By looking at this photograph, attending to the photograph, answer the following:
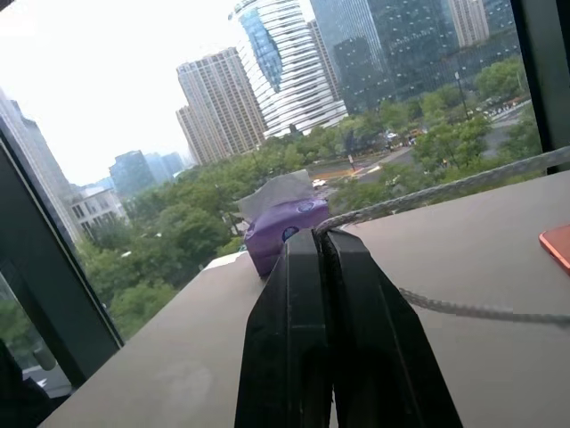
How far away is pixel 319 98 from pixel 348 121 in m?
0.106

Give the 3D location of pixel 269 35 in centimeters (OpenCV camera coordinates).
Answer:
(-4.4, -49.9, 96.5)

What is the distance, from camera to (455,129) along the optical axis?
3.003 ft

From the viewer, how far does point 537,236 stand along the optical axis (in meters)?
0.335

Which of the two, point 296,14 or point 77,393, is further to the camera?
point 296,14

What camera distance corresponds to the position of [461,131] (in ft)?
2.981

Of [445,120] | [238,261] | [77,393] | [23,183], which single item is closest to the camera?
[77,393]

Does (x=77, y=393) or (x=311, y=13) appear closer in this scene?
(x=77, y=393)

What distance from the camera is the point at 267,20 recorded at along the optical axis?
95.6cm

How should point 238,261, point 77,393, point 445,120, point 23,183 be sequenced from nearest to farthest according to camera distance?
point 77,393, point 238,261, point 445,120, point 23,183

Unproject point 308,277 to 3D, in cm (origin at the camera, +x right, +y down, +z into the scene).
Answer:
(0.5, 1.3, 7.3)

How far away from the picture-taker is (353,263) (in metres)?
0.076

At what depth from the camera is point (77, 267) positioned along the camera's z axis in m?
1.375

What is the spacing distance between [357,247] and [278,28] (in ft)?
3.341

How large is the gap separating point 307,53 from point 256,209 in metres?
0.619

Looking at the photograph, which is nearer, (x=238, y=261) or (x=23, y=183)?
(x=238, y=261)

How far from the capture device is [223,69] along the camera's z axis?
1017 millimetres

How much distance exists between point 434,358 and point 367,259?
2.4 cm

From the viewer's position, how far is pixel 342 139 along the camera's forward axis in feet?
3.278

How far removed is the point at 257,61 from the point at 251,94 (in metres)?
0.092

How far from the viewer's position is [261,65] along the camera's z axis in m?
0.993

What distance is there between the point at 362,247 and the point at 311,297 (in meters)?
0.020

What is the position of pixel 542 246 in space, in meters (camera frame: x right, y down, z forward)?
(0.234, 0.028, 0.315)
